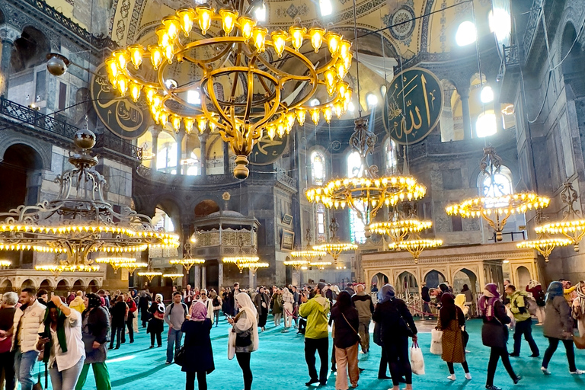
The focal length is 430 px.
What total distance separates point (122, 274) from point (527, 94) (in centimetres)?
1387

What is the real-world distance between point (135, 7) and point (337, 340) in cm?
1548

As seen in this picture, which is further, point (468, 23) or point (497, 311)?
point (468, 23)

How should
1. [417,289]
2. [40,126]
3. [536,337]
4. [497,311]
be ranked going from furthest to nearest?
[417,289]
[40,126]
[536,337]
[497,311]

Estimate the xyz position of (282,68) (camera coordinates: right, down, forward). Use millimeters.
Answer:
(-515, -6352, 21359)

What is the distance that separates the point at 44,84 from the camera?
1299 centimetres

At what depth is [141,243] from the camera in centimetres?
1089

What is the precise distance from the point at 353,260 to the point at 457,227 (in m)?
7.03

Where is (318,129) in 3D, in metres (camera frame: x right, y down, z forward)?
(1.40, -3.61, 23.39)

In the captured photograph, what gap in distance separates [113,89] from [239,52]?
8879 millimetres

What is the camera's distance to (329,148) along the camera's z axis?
77.8 feet

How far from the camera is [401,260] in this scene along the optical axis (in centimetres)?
1358

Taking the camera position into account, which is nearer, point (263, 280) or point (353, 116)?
point (263, 280)

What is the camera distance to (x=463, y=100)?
58.9 feet

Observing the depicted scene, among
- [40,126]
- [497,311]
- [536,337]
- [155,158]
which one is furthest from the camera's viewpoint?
[155,158]

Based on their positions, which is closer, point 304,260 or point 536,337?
point 536,337

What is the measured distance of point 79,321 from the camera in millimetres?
3861

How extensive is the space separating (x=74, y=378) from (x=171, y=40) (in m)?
3.35

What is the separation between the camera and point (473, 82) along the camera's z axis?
20641mm

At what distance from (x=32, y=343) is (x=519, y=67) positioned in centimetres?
1248

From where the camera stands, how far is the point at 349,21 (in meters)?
19.4

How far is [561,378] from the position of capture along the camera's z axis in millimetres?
4949

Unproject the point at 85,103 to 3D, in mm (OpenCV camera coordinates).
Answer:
(-6743, -2993, 13906)
